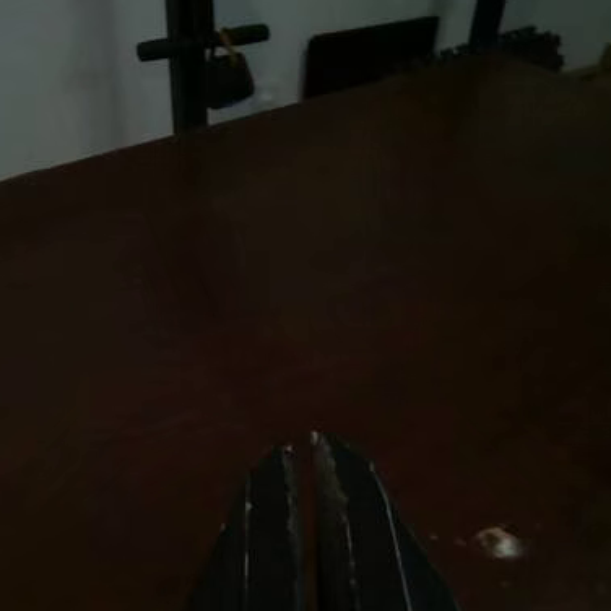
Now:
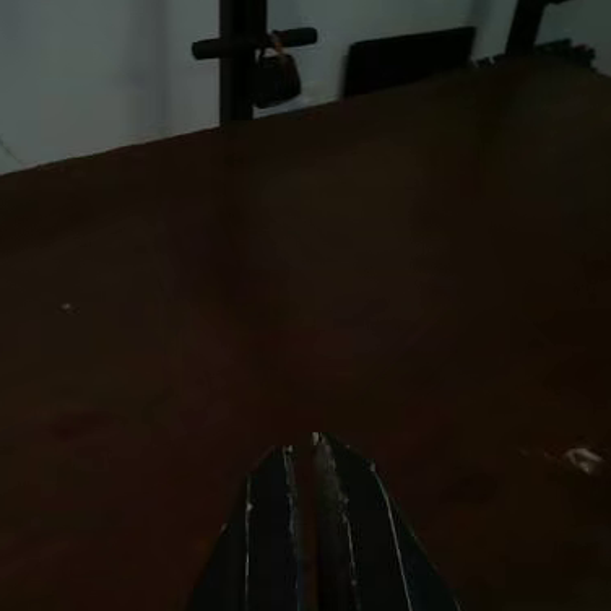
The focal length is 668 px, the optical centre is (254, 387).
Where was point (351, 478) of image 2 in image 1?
on the gripper
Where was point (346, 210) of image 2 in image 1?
[277, 238]
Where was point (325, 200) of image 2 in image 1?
[254, 227]
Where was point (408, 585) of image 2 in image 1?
on the gripper
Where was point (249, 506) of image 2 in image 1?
on the gripper
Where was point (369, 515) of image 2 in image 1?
on the gripper
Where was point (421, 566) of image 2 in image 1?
on the gripper
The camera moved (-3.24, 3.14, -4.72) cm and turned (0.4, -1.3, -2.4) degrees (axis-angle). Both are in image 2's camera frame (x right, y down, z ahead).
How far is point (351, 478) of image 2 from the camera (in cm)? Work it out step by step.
Match in image 1: it moves with the camera, so can't triangulate
Estimated depth ~ 9.0 cm
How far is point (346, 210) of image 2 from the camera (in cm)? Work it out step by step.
Match in image 1: (277, 238)
Lens distortion: small
With the camera's turn undone = (277, 238) rotated by (-0.4, 1.3, 2.4) degrees = (298, 244)
Parallax in x = 298 - 346 = -48 px
Pixels from centre = 298 - 254 = 44 px
Depth = (focal length * move right - pixels from centre * move ahead) / parallax = (668 * (-3.24) - 44 * (-4.72)) / (-48) = (-2164.32 - (-207.68)) / (-48) = -1956.64 / (-48) = 40.8 cm
